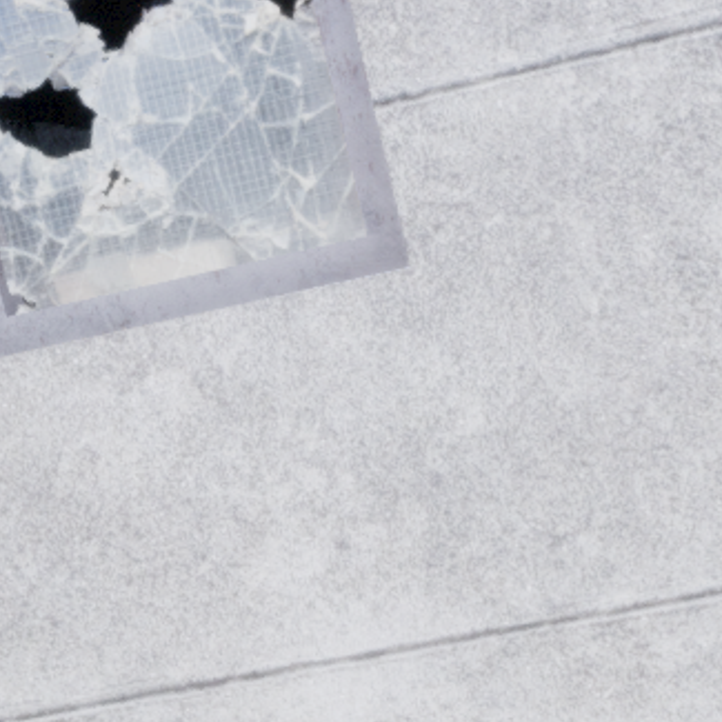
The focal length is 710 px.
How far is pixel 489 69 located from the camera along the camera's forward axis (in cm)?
161

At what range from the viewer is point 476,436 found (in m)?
1.81

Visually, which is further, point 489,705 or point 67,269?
point 67,269

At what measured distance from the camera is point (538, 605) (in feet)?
6.14

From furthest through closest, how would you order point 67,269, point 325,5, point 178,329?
point 67,269 > point 178,329 > point 325,5

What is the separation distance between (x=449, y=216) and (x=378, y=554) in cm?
88

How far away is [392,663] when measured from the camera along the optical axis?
199cm

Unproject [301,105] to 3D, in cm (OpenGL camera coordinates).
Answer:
(-129, 575, -1555)

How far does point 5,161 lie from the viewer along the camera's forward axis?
11.1m

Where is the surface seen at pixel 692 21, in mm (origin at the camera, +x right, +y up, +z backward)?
(780, 799, -1487)

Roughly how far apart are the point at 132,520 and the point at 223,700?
53 cm

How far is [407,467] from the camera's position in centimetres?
186

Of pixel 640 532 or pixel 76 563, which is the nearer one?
pixel 640 532

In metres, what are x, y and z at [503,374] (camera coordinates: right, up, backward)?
(0.36, -0.03, -1.76)

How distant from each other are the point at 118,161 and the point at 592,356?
45.8ft

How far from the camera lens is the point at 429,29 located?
63.7 inches

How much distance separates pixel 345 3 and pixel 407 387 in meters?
0.98

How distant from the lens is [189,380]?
6.34 feet

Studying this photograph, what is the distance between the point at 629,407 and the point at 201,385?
1087 millimetres

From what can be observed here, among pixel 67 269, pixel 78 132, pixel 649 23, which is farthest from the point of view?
pixel 78 132

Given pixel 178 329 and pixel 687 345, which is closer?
pixel 687 345

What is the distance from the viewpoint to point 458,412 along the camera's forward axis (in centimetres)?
181

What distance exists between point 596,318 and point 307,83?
1375 centimetres
